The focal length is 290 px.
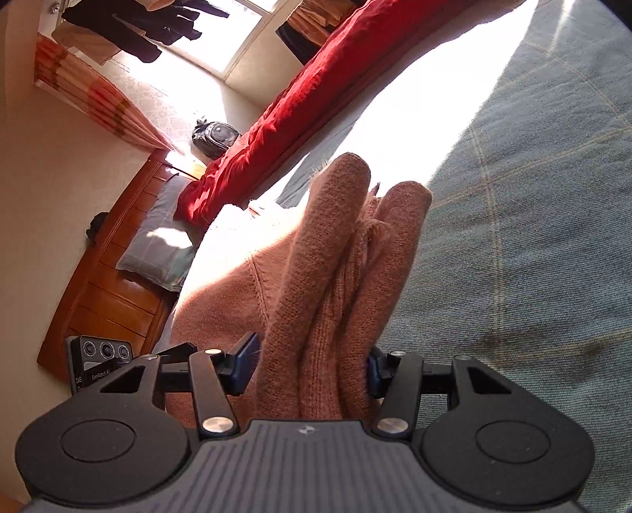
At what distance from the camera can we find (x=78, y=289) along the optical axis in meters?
1.093

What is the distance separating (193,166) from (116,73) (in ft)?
3.960

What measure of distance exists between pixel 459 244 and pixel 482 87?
23.1cm

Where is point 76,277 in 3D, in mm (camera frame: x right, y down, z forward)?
(-1191, 90, 1105)

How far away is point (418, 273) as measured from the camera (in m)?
0.240

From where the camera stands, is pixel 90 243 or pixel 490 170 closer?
pixel 490 170

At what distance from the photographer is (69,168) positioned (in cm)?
124.7

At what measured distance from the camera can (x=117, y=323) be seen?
114.3 cm

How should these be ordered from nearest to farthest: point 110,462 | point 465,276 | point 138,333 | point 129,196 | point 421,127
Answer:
point 110,462
point 465,276
point 421,127
point 138,333
point 129,196

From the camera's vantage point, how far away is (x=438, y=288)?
0.217 meters

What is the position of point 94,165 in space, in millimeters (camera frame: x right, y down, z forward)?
(-1347, -580, 1366)

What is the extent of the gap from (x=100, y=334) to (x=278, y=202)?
1.098 meters

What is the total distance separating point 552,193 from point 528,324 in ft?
0.331

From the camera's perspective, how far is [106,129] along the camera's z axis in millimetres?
1461

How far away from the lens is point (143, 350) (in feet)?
3.841

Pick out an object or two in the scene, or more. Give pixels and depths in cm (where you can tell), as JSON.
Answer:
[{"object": "wooden headboard", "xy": [106, 284], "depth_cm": 118.1}, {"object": "red duvet", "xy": [300, 106], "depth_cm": 74.8}, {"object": "black backpack", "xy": [215, 139], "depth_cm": 188.1}, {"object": "sweater", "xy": [336, 256]}, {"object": "grey pillow", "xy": [157, 252], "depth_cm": 127.2}]

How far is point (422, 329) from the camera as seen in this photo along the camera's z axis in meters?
0.210

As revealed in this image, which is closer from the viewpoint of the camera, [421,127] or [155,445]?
[155,445]
